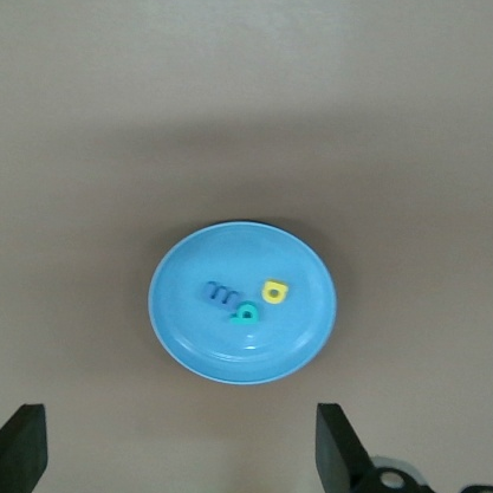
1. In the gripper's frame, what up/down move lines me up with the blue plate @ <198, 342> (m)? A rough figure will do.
0.09 m down
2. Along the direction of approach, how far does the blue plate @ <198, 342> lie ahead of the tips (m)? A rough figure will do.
0.35 m
